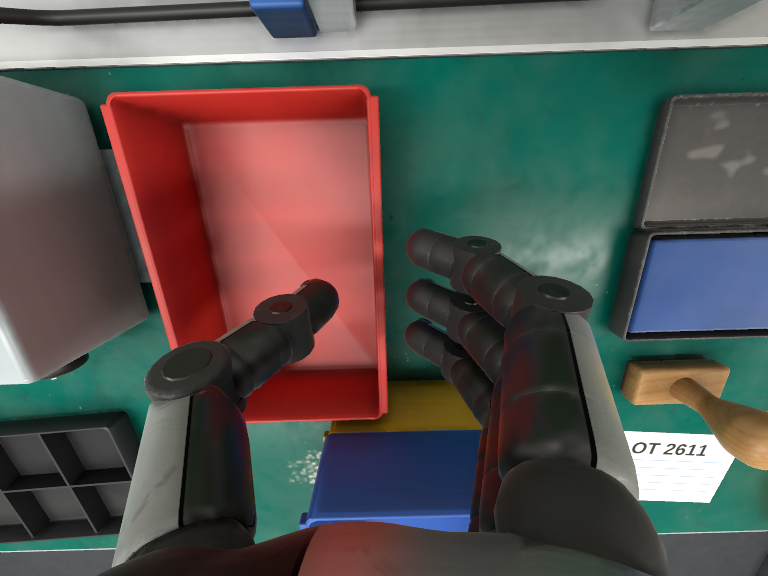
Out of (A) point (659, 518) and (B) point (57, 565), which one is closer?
(A) point (659, 518)

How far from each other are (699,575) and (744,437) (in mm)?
2334

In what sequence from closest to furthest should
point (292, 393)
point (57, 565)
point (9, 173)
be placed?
1. point (9, 173)
2. point (292, 393)
3. point (57, 565)

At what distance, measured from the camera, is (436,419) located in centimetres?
18.7

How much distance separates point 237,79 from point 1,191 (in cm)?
11.5

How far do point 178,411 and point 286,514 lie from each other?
270 millimetres

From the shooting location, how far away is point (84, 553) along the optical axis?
1406 mm

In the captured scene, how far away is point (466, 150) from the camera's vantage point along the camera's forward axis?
0.176 metres

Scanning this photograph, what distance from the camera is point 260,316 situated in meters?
0.106

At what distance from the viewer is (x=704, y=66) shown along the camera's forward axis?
0.537 ft

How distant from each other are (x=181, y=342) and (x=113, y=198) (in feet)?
0.319

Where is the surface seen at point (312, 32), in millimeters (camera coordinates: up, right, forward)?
(129, -36, 152)

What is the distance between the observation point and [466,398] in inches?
4.46

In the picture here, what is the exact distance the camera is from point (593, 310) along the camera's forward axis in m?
0.210

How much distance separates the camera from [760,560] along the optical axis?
1.456 metres

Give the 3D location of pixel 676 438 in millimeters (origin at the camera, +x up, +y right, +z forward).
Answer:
(-124, 240, 247)

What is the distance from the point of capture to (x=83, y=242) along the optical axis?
158mm

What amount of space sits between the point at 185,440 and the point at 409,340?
93 millimetres

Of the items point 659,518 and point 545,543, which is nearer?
point 545,543

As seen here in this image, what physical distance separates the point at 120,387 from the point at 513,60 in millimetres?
341

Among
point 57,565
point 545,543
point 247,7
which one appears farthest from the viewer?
point 57,565

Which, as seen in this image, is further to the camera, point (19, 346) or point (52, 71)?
point (52, 71)

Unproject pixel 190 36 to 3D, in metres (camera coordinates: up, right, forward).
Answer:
(0.132, -0.102, 0.158)
